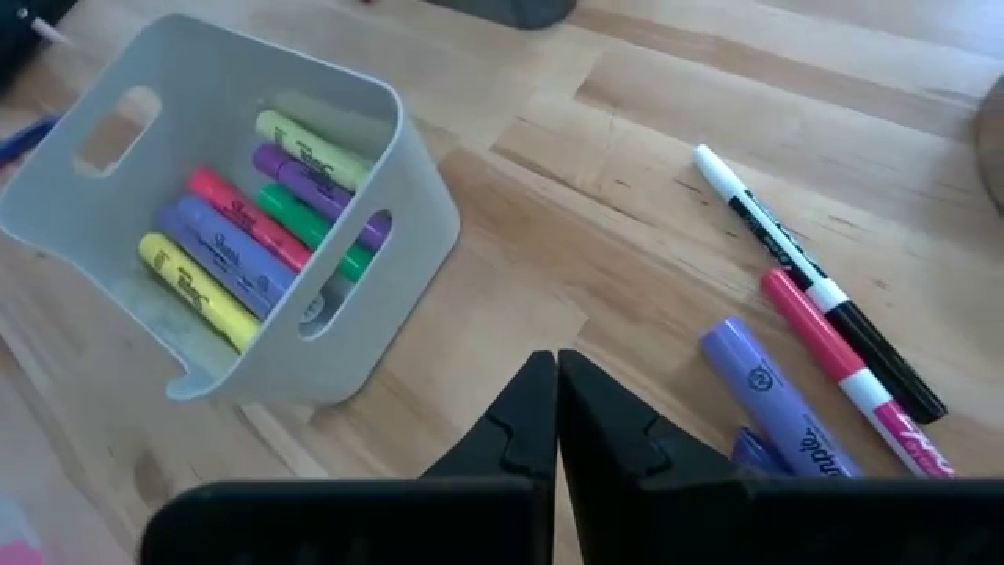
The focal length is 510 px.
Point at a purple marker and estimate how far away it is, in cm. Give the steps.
Location: (764, 393)
Edges: (759, 423), (797, 393)
Apparent size = sqrt((797 - 759)^2 + (423 - 393)^2) = 48 px
Actual size ≈ 1.7 cm
Distance = focal length * actual size / apparent size = 510 * 1.7 / 48 = 18.1 cm
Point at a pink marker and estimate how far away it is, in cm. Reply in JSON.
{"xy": [838, 360], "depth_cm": 18.3}
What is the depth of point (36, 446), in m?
0.294
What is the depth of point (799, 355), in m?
0.195
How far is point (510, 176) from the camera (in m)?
0.264
